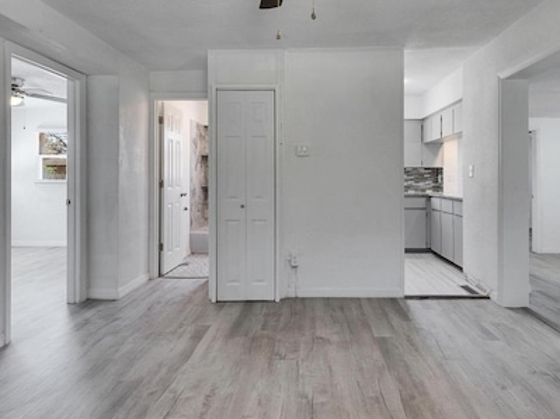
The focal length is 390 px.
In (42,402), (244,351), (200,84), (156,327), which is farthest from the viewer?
(200,84)

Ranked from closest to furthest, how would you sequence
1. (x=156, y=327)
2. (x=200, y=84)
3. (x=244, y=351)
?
(x=244, y=351) < (x=156, y=327) < (x=200, y=84)

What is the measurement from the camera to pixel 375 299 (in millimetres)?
3724

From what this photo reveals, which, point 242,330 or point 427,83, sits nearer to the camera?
point 242,330

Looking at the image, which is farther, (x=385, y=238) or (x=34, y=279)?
(x=34, y=279)

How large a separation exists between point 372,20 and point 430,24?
0.50 meters

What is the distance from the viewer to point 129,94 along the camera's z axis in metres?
4.14

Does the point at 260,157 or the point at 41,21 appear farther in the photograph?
the point at 260,157

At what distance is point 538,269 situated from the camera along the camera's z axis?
188 inches

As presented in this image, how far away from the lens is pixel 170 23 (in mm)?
3108

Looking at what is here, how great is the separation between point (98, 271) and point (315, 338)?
2.38 meters

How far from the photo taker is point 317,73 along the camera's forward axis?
12.0ft

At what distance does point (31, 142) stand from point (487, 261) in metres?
7.46

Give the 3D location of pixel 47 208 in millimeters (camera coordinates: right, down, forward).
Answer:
(-4028, -65, 7267)

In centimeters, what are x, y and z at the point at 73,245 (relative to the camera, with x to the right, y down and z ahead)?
(-196, 33, 400)

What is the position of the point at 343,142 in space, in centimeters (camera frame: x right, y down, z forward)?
(62, -66, 370)

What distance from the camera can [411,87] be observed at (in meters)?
5.42

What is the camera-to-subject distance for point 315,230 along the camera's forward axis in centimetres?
380

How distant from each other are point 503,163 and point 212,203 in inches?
105

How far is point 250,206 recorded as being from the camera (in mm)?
3816

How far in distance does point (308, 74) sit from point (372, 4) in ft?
3.65

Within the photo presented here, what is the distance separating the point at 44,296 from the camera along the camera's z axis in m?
4.26

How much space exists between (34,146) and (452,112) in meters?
6.95
